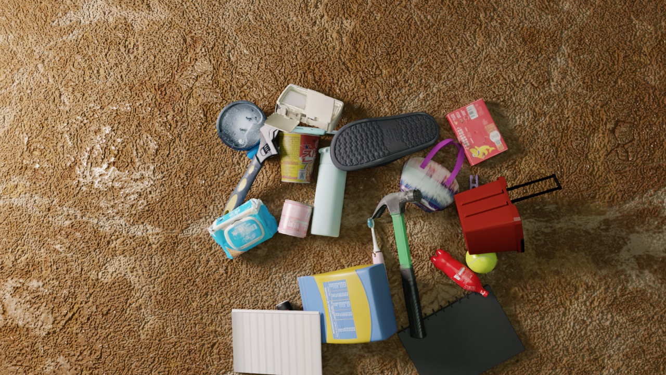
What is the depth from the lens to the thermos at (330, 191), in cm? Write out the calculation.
Opposite edges: (330, 146), (320, 235)
Physical span across the view ≈ 20.4 cm
Span in pixels = √((330 − 320)² + (235 − 146)²) = 90 px
Focal length ≈ 480 px
Depth = focal length × physical span / span in pixels = 480 × 20.4 / 90 = 108.8 cm
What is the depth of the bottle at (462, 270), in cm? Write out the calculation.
Opposite edges: (435, 253), (488, 295)
Physical span across the view ≈ 14.8 cm
Span in pixels = √((488 − 435)² + (295 − 253)²) = 68 px
Depth = focal length × physical span / span in pixels = 480 × 14.8 / 68 = 104.5 cm
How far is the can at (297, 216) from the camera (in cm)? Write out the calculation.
Opposite edges: (298, 202), (290, 235)
Physical span across the view ≈ 7.9 cm
Span in pixels = √((298 − 290)² + (235 − 202)²) = 34 px
Depth = focal length × physical span / span in pixels = 480 × 7.9 / 34 = 111.5 cm
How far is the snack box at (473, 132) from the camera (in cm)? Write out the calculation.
Opposite edges: (463, 106), (489, 157)
Physical span across the view ≈ 13.2 cm
Span in pixels = √((489 − 463)² + (157 − 106)²) = 57 px
Depth = focal length × physical span / span in pixels = 480 × 13.2 / 57 = 111.2 cm
